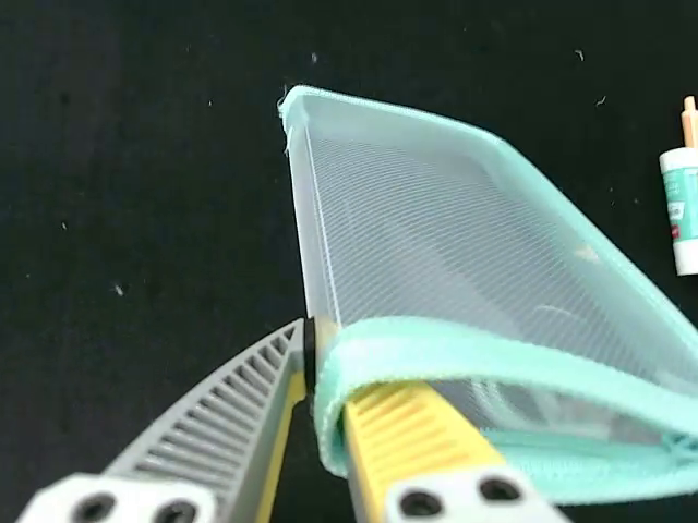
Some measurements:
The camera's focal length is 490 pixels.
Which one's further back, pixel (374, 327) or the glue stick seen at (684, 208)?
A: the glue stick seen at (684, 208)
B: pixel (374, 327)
A
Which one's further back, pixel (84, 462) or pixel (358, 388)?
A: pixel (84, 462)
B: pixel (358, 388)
A
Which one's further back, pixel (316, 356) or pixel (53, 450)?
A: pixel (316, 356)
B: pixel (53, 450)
B
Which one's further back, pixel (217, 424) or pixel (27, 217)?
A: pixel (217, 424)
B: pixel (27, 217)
B
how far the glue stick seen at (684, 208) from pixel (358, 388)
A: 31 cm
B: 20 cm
A
